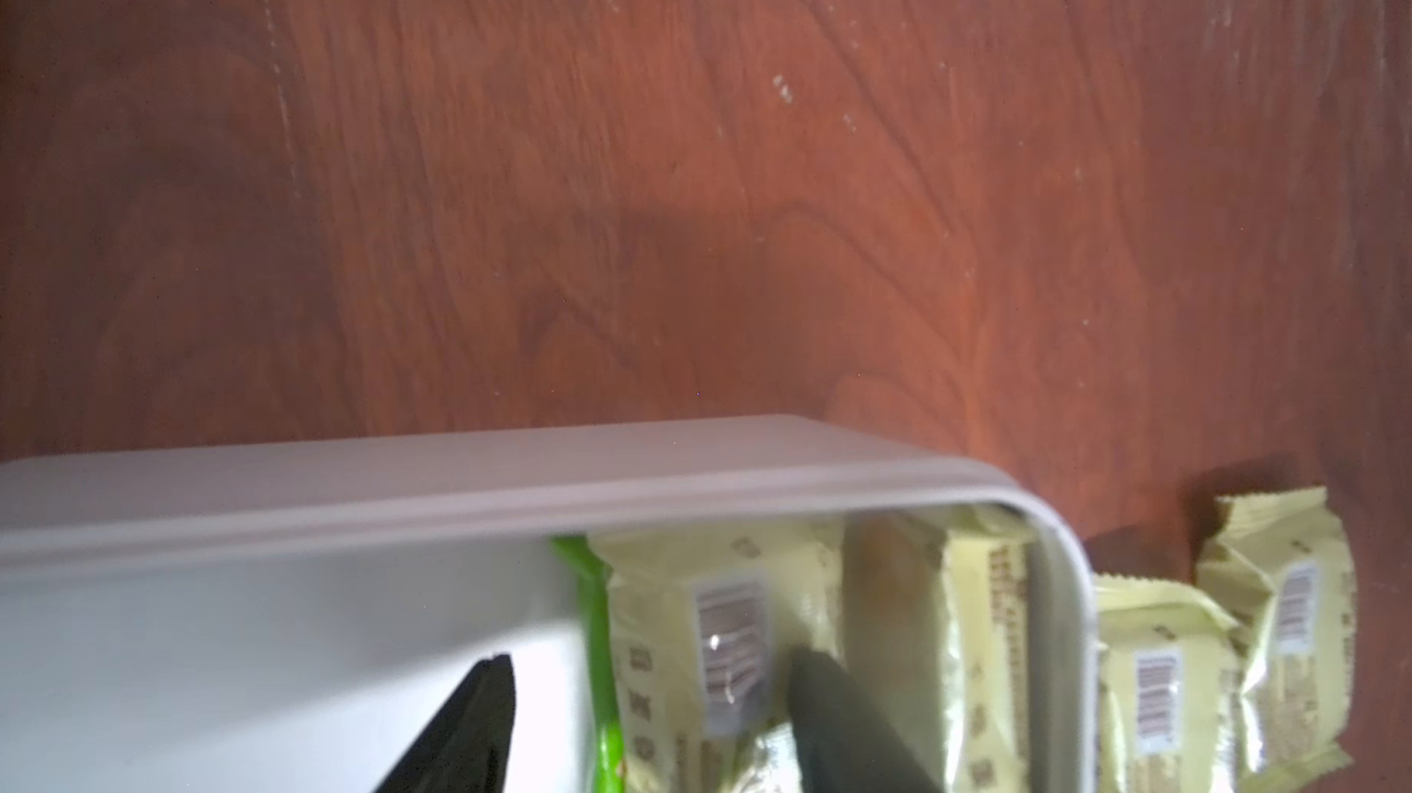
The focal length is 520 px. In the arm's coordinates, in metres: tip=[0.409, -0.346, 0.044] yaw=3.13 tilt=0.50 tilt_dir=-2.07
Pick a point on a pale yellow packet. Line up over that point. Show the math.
Pale yellow packet: pixel (1264, 568)
Going straight down, the gripper lands at: (631, 604)
Error right in the picture ≈ 0.174 m
Error up in the picture ≈ -0.003 m
Picture right, in the arm's axes = (cos(yaw), sin(yaw)) = (cos(3.13), sin(3.13)) = (-1.000, 0.012)
Picture up, in the arm's axes = (-sin(yaw), cos(yaw)) = (-0.012, -1.000)
Move = error right · picture right + error up · picture up = 0.174 · (-1.000, 0.012) + (-0.003) · (-0.012, -1.000) = (-0.174, 0.005) m
Target = tip + move = (0.409, -0.346) + (-0.174, 0.005) = (0.235, -0.341) m
Length of the move = √((-0.174)² + 0.005²) = 0.174 m
Already lined up (within 0.02 m)? 0.174 ≥ 0.02, so no
